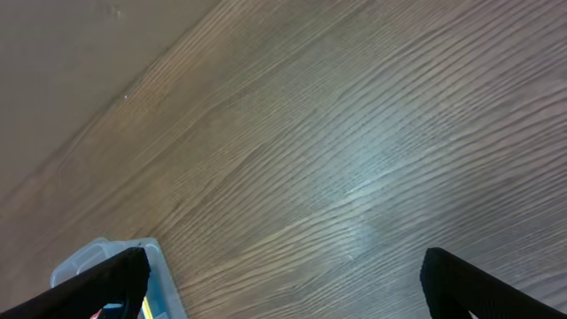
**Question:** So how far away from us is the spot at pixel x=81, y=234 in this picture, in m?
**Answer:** The camera is 0.559 m from the spot at pixel x=81, y=234.

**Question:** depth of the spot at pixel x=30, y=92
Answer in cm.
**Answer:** The camera is 47.4 cm from the spot at pixel x=30, y=92.

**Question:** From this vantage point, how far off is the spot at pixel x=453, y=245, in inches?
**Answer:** Depth: 12.5 in.

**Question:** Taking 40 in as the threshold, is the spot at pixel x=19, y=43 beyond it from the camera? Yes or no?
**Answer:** No.

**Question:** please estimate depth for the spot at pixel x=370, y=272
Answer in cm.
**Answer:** Roughly 34.9 cm.

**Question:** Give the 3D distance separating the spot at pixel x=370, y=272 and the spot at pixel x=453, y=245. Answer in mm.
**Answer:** Somewhere around 97 mm.

